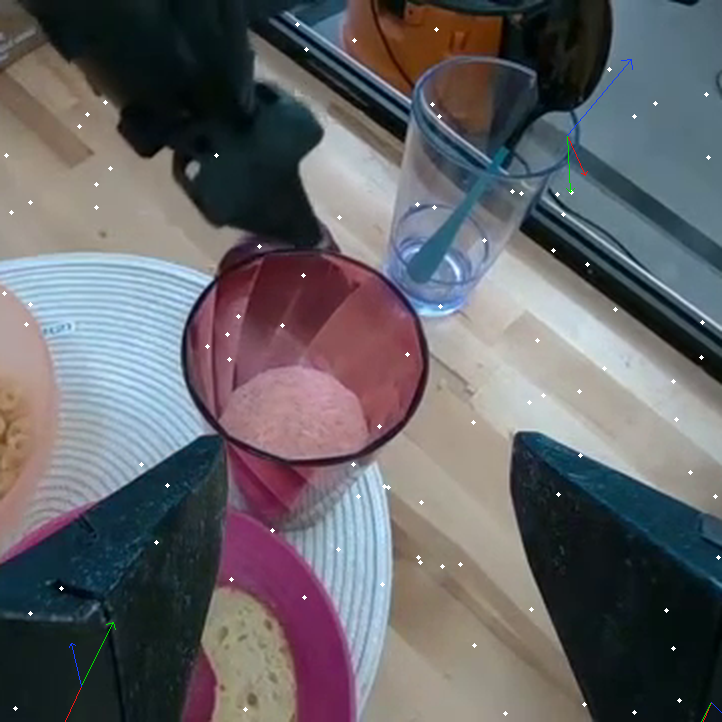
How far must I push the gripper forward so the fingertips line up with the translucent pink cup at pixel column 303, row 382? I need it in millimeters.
I'd say 210 mm.
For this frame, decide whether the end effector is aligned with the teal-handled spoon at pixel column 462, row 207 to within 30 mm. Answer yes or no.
No.
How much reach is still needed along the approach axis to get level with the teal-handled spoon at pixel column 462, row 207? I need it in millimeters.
About 251 mm.
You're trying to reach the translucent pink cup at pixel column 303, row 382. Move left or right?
Left, as far as I can tell.
